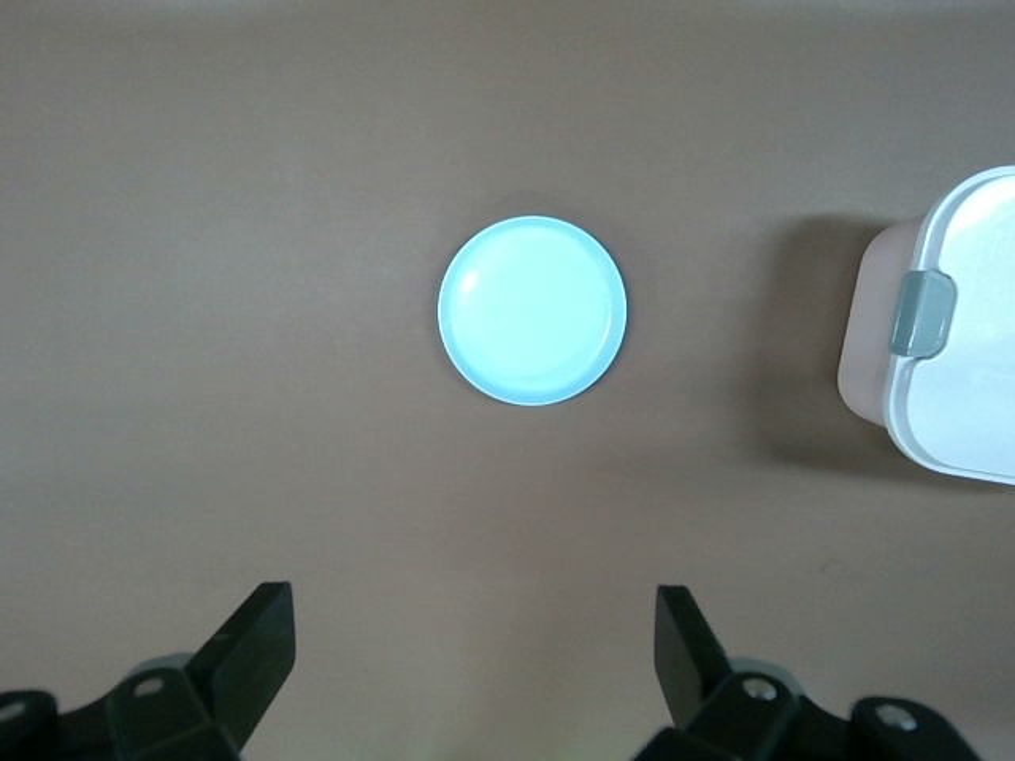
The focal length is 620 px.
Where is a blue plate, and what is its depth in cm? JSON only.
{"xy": [533, 300], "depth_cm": 61.2}
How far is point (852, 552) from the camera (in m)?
0.647
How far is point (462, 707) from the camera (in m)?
0.680
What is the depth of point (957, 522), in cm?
64.0
